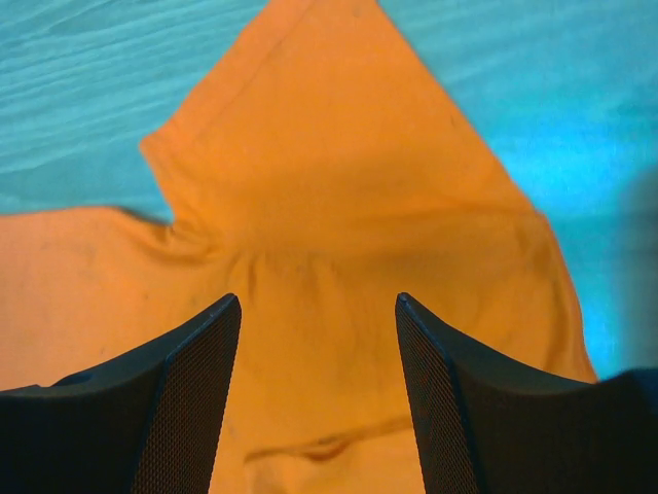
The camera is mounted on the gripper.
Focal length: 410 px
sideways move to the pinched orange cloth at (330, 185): 6 mm right
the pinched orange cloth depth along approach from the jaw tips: 94 mm
